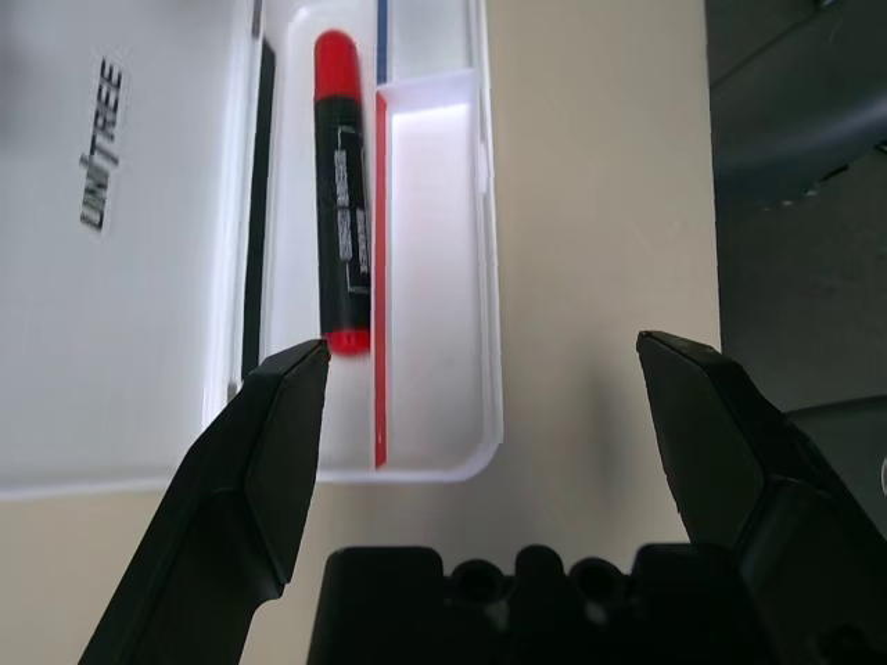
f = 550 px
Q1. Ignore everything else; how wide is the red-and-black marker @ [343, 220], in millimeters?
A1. 16 mm.

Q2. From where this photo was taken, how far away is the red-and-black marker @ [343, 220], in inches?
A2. 7.2 in.

